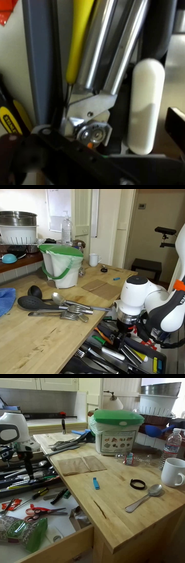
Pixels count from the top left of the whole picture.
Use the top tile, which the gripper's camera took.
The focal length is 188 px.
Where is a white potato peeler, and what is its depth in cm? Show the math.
Pixel: (145, 107)
Endpoints: (130, 105), (159, 108)
Size in the image = sqrt((159 - 130)^2 + (108 - 105)^2) = 29 px
Actual size: about 2.7 cm
Distance from the camera = focal length * actual size / size in the image = 188 * 2.7 / 29 = 17.5 cm
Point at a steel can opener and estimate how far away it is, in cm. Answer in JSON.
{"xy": [90, 103], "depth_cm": 18.2}
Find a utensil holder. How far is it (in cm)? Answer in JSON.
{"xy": [39, 64], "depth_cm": 17.2}
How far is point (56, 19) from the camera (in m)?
0.187
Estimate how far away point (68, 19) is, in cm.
18.8
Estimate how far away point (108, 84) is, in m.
0.175
